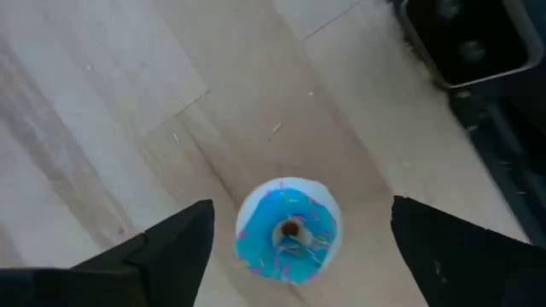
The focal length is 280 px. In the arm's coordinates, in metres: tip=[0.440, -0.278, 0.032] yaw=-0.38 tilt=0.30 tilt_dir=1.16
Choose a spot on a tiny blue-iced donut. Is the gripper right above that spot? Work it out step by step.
Tiny blue-iced donut: pixel (288, 230)
Where the gripper would land: (297, 196)
Gap right in the picture ≈ -0.004 m
Gap up in the picture ≈ -0.017 m
Picture right, in the arm's axes = (cos(yaw), sin(yaw)) = (cos(-0.38), sin(-0.38)) = (0.929, -0.371)
Picture up, in the arm's axes = (-sin(yaw), cos(yaw)) = (0.371, 0.929)
Move = gap right * picture right + gap up * picture up = -0.004 * (0.929, -0.371) + (-0.017) * (0.371, 0.929) = (-0.010, -0.014) m
Goal = tip + move = (0.440, -0.278) + (-0.010, -0.014) = (0.430, -0.292) m
Length of the move = sqrt((-0.010)^2 + (-0.014)^2) = 0.017 m
Lined up (within 0.02 m)? 0.017 < 0.02, so yes
